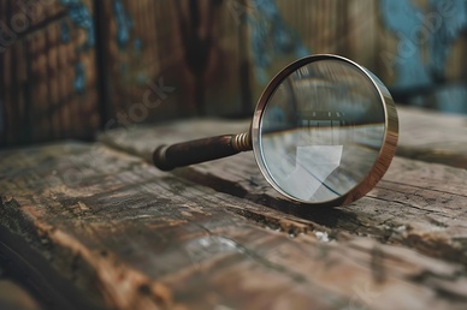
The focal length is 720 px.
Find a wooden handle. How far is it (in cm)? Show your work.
Location: (196, 151)
Opposite edges: (153, 160), (249, 148)
Size in the image = √((249 − 153)² + (160 − 148)²) = 97 px
Physical size ≈ 6.0 cm
Depth = focal length × physical size / size in the image = 720 × 6.0 / 97 = 44.5 cm
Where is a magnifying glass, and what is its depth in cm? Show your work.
Location: (309, 133)
Opposite edges: (153, 162), (396, 117)
Size in the image = √((396 − 153)² + (162 − 117)²) = 247 px
Physical size ≈ 14.0 cm
Depth = focal length × physical size / size in the image = 720 × 14.0 / 247 = 40.8 cm
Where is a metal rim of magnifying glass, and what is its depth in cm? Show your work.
Location: (383, 150)
Opposite edges: (258, 101), (392, 158)
Size in the image = √((392 − 258)² + (158 − 101)²) = 146 px
Physical size ≈ 7.5 cm
Depth = focal length × physical size / size in the image = 720 × 7.5 / 146 = 37.0 cm
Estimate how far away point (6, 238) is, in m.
0.407
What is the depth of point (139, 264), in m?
0.333
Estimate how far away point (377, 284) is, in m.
0.316
